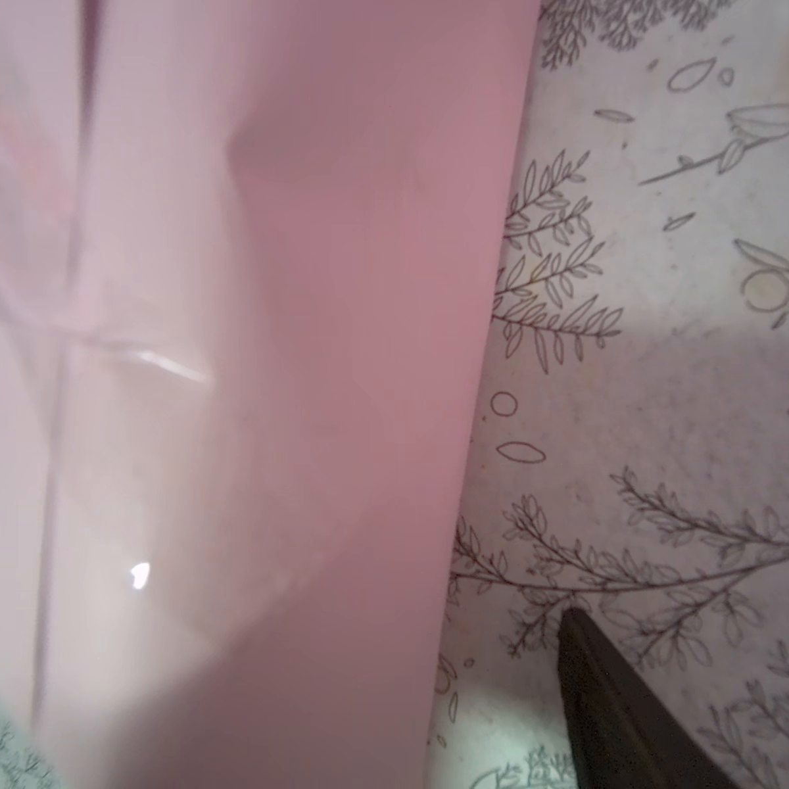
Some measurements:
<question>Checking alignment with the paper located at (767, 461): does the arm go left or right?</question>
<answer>Looks like right.</answer>
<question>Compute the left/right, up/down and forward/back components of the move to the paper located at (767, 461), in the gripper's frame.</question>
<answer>You'd move 6.6 cm to the right, 3.7 cm up and 0.7 cm forward.</answer>
